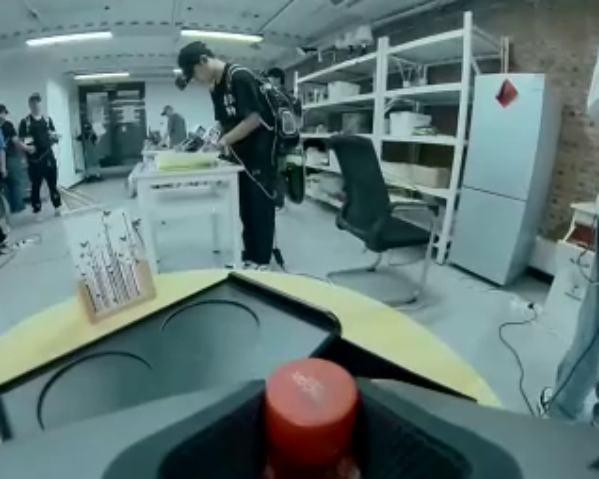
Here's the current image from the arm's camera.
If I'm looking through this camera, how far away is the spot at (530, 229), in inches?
68.5 inches.
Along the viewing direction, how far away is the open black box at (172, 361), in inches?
7.5 inches.
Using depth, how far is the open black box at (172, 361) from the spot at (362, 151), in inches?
52.2 inches.
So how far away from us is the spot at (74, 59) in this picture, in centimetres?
409.8 centimetres.
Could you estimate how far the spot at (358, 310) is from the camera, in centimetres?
39.3 centimetres.
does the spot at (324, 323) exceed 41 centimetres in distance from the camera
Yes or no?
No.
